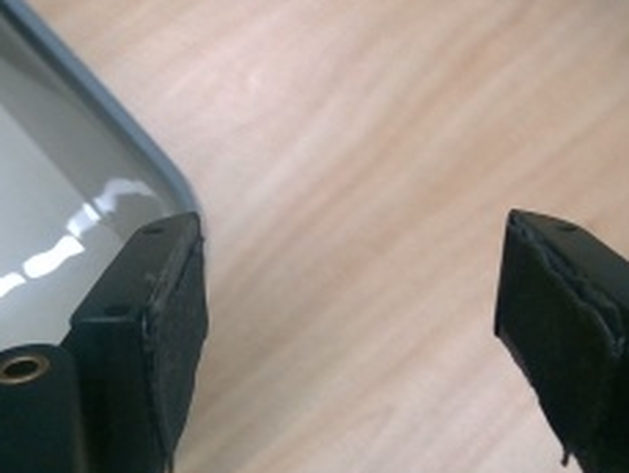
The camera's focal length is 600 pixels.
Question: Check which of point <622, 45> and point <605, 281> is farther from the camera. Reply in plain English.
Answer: Point <622, 45>, I'd say.

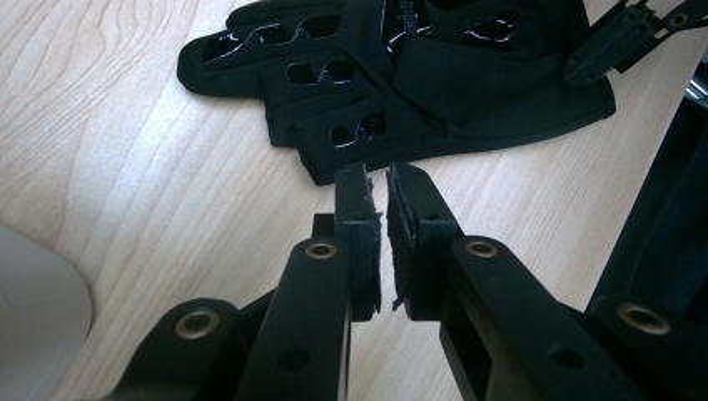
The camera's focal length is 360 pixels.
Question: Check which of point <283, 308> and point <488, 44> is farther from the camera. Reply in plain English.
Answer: Point <488, 44>, I'd say.

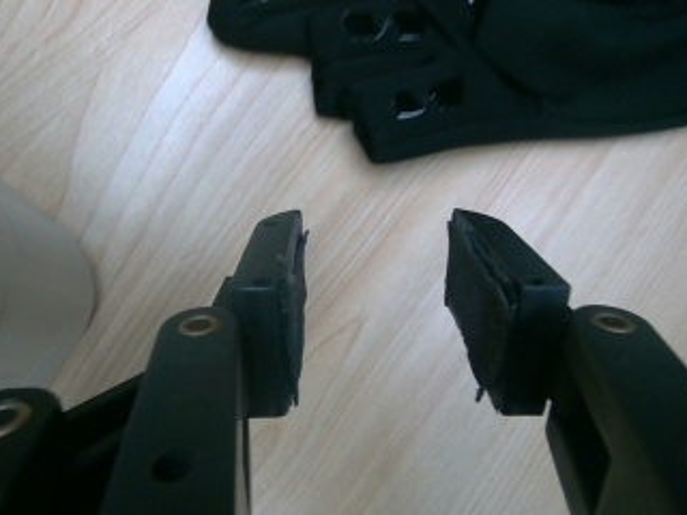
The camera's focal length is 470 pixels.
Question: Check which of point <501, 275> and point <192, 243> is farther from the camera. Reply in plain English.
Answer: Point <192, 243>, I'd say.

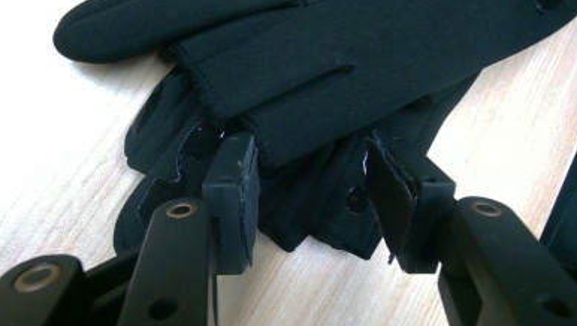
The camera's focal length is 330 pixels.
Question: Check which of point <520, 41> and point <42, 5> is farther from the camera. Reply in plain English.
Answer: Point <520, 41>, I'd say.

